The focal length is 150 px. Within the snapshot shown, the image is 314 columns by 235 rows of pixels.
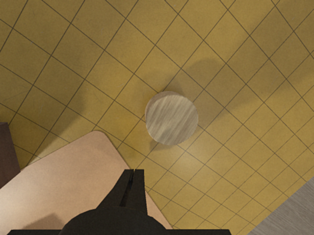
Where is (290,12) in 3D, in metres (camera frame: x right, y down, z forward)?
(0.115, -0.090, 0.127)

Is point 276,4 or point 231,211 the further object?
point 231,211

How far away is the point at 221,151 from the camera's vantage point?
161mm

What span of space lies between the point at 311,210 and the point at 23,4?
183.1 centimetres

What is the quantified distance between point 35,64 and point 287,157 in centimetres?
27.1

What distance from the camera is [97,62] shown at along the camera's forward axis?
0.122m

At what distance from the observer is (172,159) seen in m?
0.157

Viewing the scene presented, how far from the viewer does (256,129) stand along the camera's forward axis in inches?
6.22

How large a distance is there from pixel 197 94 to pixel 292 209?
155.2 cm

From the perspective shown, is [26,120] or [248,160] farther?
[248,160]

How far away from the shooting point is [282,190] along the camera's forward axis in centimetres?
18.9

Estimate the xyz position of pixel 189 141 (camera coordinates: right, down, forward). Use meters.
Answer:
(0.034, 0.025, 0.153)

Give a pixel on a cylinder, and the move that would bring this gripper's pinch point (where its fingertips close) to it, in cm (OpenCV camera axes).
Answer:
(171, 117), offset (3.2, -5.2, -1.9)

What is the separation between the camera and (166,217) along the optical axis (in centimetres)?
18.1

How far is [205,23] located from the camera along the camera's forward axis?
0.123m

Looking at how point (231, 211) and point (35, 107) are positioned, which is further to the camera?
point (231, 211)

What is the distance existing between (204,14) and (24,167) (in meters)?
0.214

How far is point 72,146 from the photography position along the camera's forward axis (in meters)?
0.140
